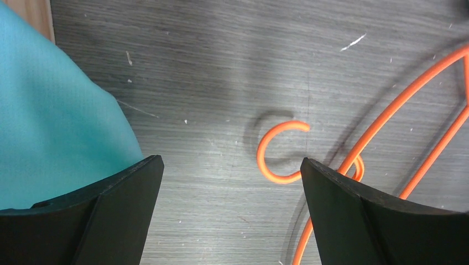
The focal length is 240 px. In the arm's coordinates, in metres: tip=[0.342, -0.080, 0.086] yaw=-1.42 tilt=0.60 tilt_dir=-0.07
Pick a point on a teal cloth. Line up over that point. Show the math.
Teal cloth: pixel (49, 127)
Spot straight below the gripper: (219, 131)
Offset right in the image ≈ -0.100 m
Offset up in the image ≈ 0.025 m
Image right, in the arm's axes = (cos(yaw), sin(yaw)) = (cos(-1.42), sin(-1.42)) = (0.150, -0.989)
Image up, in the arm's axes = (-sin(yaw), cos(yaw)) = (0.989, 0.150)
Move = offset right · image right + offset up · image up = -0.100 · (0.150, -0.989) + 0.025 · (0.989, 0.150) = (0.010, 0.103) m
New position = tip + move = (0.342, -0.080) + (0.010, 0.103) = (0.352, 0.023) m
Distance to move = √(0.010² + 0.103²) = 0.103 m
Lined up before the move (within 0.02 m)? 0.103 ≥ 0.02, so no
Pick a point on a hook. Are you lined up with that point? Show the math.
Hook: pixel (260, 155)
Spot straight below the gripper: (219, 131)
Offset right in the image ≈ 0.034 m
Offset up in the image ≈ -0.018 m
Image right, in the arm's axes = (cos(yaw), sin(yaw)) = (cos(-1.42), sin(-1.42)) = (0.150, -0.989)
Image up, in the arm's axes = (-sin(yaw), cos(yaw)) = (0.989, 0.150)
Move = offset right · image right + offset up · image up = 0.034 · (0.150, -0.989) + (-0.018) · (0.989, 0.150) = (-0.013, -0.036) m
New position = tip + move = (0.342, -0.080) + (-0.013, -0.036) = (0.329, -0.116) m
Distance to move = √((-0.013)² + (-0.036)²) = 0.038 m
Lined up (within 0.02 m)? 0.038 ≥ 0.02, so no
